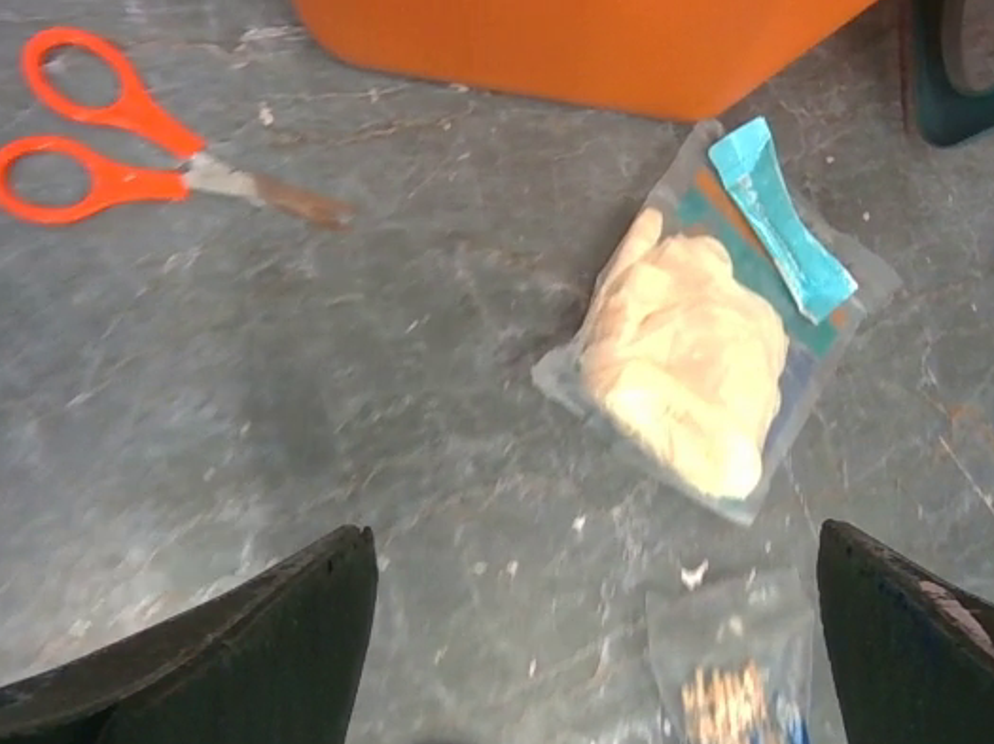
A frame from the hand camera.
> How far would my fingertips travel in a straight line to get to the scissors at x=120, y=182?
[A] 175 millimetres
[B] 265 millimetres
A
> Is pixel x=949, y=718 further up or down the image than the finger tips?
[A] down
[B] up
A
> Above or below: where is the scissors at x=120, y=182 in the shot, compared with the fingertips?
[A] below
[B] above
B
